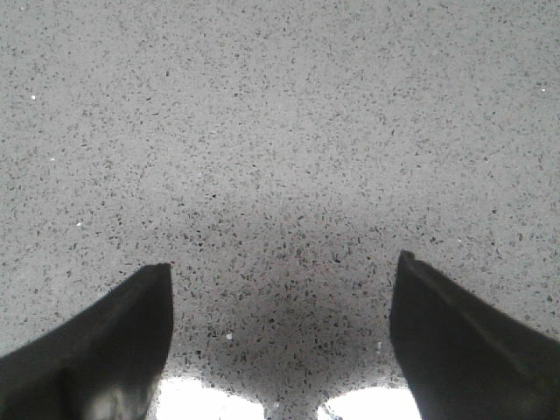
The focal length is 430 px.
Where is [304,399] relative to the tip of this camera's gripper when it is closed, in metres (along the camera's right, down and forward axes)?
(0.013, 0.075, 0.111)

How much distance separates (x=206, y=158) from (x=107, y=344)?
0.648ft

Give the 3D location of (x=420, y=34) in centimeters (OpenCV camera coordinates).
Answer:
(9.4, -10.6, 29.3)

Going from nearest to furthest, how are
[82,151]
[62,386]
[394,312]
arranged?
[62,386] < [394,312] < [82,151]

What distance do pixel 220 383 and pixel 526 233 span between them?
0.192 meters

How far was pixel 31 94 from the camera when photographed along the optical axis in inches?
11.16

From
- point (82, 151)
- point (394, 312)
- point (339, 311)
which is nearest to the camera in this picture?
point (394, 312)

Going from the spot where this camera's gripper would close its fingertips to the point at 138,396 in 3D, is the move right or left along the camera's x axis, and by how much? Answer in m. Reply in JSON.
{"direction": "left", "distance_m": 0.030}

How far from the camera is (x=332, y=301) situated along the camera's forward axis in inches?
9.53

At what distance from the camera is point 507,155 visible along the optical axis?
0.267m

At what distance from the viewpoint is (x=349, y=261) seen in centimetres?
24.9

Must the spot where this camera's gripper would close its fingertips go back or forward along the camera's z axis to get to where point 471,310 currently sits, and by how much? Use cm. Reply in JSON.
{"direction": "back", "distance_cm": 3.2}

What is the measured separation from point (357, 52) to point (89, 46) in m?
0.180

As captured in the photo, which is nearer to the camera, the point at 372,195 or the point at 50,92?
the point at 372,195

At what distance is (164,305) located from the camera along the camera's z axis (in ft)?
0.359

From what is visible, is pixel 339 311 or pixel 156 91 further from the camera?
pixel 156 91

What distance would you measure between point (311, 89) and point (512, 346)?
0.231 metres

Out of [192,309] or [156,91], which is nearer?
[192,309]

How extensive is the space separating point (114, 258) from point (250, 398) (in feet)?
0.357

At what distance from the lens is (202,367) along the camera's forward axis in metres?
0.233

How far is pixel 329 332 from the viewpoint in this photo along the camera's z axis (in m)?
0.237

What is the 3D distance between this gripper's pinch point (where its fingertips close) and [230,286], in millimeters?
133

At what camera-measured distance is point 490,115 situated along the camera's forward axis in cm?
27.5

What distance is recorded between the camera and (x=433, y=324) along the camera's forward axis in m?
0.091

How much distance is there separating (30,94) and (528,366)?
31.0 centimetres

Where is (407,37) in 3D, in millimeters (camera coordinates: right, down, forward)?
(85, -105, 293)

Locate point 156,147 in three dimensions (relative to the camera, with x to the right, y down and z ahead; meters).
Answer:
(-0.078, -0.028, 0.271)
